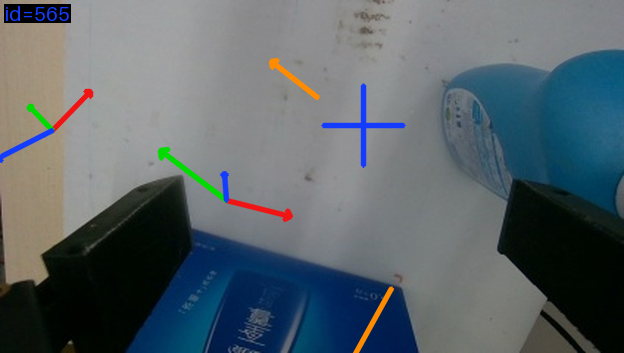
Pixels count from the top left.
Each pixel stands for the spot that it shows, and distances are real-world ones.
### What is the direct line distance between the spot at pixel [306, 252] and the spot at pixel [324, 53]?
18.8 cm

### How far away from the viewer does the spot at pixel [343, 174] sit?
29.7 cm

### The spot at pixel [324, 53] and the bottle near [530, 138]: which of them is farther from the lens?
The spot at pixel [324, 53]

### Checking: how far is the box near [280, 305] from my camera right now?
25.3 cm

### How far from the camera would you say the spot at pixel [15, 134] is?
32.2 cm

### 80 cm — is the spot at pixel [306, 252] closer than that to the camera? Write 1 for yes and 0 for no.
1

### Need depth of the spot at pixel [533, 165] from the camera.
12.7 cm

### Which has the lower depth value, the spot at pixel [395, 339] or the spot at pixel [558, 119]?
The spot at pixel [558, 119]

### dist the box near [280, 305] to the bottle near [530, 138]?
20.5 cm

